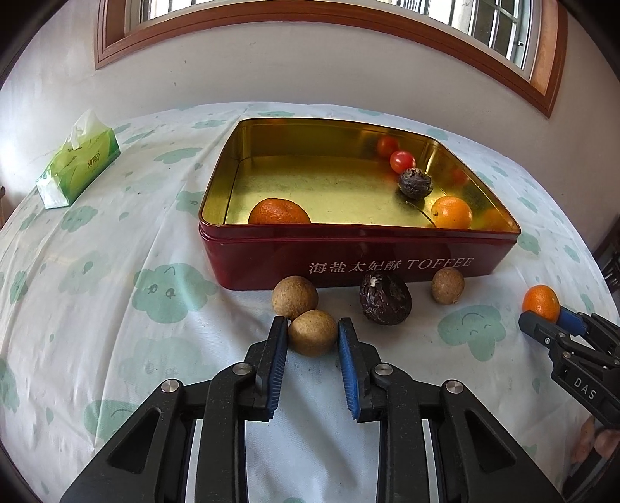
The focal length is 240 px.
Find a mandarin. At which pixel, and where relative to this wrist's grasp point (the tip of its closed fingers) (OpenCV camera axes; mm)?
(279, 212), offset (-19, -64, 8)

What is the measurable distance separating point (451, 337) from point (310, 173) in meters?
0.199

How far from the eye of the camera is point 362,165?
0.259 meters

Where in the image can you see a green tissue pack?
(78,166)

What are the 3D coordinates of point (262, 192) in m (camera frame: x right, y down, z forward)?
(-0.045, -0.063, 0.207)

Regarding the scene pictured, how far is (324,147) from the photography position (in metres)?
0.251

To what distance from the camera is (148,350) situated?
108mm

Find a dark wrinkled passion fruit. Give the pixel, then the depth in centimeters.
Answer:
(385, 298), 12.0 centimeters

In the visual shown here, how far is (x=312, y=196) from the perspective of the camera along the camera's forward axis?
0.686ft

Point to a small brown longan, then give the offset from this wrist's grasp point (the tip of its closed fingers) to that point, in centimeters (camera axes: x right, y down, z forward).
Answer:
(312,337), offset (0.0, 0.1, -2.2)

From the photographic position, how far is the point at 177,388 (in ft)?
0.207

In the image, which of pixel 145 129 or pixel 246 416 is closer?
pixel 246 416

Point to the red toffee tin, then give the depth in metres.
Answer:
(348, 252), 0.126 metres

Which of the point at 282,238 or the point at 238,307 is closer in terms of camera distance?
the point at 282,238

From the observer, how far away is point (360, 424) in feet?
0.320

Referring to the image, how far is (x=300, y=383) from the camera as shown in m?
0.110

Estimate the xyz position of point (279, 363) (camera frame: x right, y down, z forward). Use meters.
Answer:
(-0.014, 0.043, 0.094)

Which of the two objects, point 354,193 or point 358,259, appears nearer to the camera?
point 358,259

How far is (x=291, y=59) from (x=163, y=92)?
38.2 cm

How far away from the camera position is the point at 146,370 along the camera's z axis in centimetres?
10.1

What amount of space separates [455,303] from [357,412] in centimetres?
12.4

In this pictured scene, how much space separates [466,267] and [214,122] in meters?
0.421
